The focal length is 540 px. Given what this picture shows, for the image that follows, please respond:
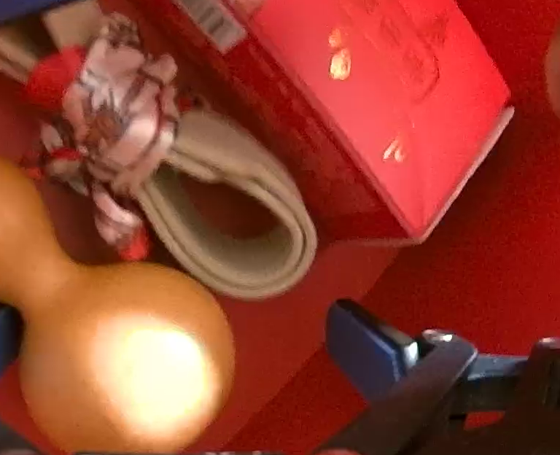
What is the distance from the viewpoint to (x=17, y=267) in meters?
0.12

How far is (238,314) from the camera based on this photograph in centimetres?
18.7

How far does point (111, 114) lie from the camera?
130mm

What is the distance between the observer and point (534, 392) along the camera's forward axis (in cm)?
8.4

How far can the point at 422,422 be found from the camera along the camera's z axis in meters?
0.08

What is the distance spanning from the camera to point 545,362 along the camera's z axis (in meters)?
0.09
